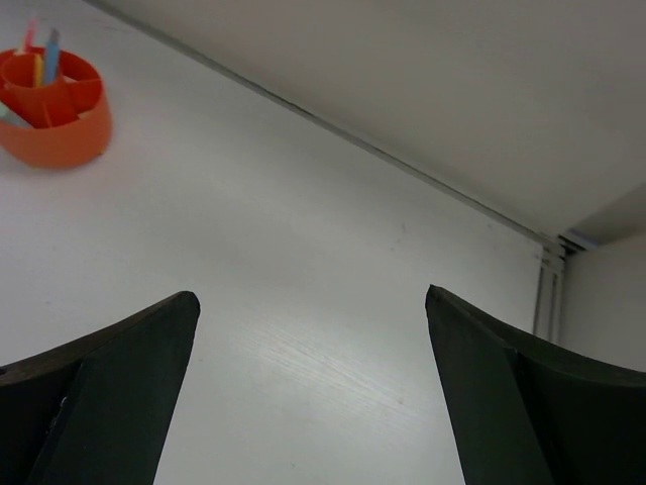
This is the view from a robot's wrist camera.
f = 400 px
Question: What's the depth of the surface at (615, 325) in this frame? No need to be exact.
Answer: Approx. 0.62 m.

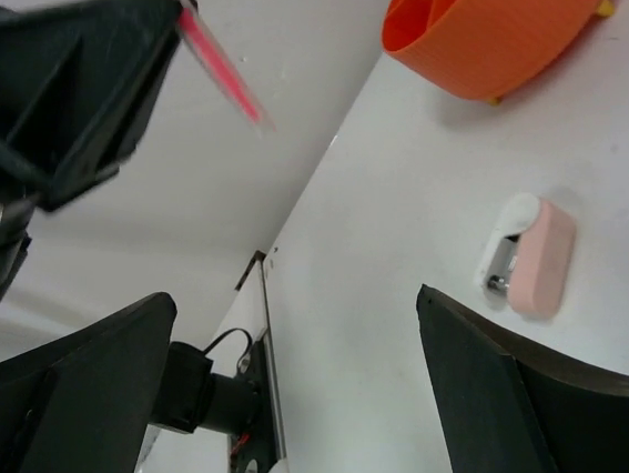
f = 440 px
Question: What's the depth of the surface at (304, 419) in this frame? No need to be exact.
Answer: Approx. 0.42 m.

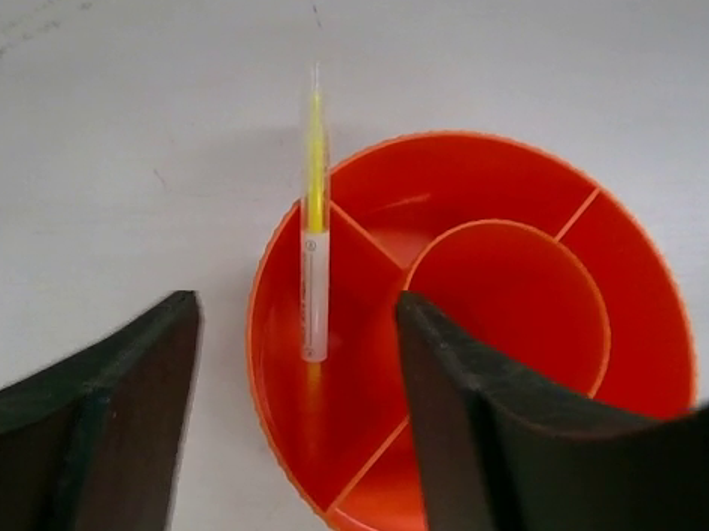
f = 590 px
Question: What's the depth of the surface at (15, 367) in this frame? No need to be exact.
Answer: Approx. 0.26 m.

